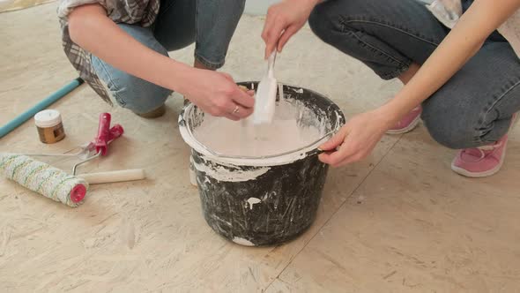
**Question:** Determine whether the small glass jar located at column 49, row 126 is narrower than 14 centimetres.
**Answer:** yep

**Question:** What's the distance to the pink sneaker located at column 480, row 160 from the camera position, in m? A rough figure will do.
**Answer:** about 1.87 metres

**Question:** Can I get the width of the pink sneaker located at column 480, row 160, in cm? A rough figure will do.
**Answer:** about 7 centimetres

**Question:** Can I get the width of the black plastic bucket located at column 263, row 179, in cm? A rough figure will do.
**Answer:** about 35 centimetres

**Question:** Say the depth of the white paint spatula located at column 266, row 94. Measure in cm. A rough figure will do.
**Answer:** about 165 centimetres

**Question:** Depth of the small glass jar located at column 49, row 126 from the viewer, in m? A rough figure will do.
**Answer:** about 1.95 metres

